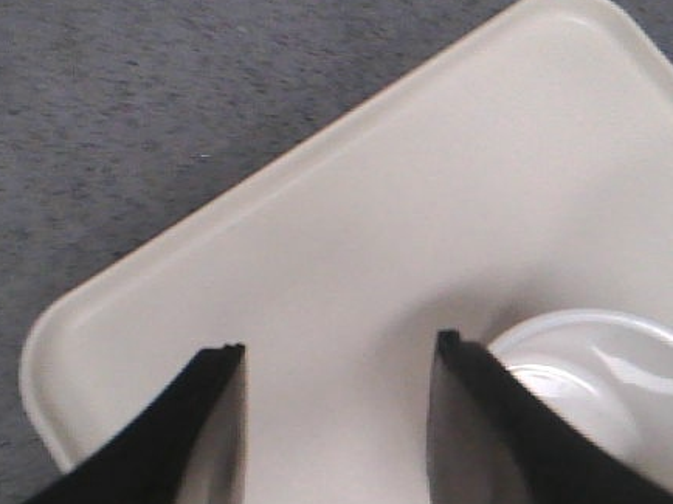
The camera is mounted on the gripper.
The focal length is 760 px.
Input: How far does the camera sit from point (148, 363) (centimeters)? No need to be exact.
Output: The camera is 31 centimeters from point (148, 363).
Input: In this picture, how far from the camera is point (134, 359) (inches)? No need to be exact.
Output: It's roughly 12 inches from the lens.
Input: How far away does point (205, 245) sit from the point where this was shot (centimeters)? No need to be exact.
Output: The depth is 32 centimeters.
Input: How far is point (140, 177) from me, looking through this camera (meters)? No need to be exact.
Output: Estimated at 0.33 meters.
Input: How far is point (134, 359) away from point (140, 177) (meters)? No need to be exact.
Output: Just about 0.08 meters.
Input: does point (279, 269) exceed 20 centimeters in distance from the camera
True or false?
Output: True.
